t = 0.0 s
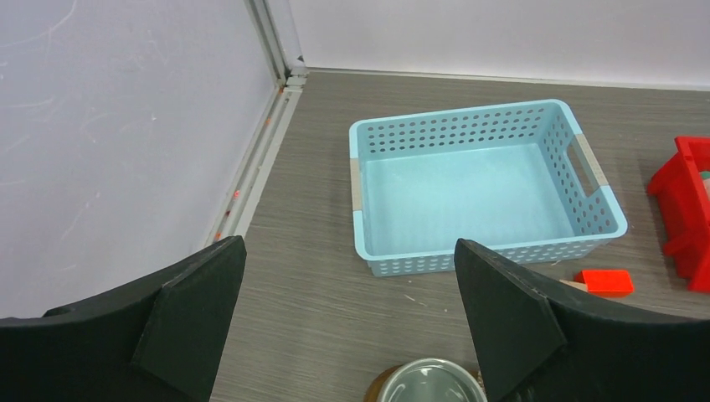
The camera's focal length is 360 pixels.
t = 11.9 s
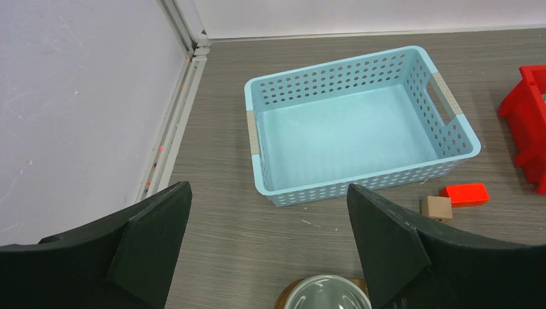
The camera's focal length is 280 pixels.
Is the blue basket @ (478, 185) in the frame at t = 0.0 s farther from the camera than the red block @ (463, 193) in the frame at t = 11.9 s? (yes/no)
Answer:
Yes
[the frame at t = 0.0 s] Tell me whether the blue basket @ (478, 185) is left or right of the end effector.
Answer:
Right
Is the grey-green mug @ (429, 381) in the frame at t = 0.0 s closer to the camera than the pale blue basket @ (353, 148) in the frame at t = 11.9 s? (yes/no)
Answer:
Yes
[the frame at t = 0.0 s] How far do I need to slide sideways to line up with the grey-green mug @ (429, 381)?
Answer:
0.073 meters to the right
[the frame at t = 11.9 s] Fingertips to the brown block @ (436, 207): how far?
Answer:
Approx. 0.325 meters
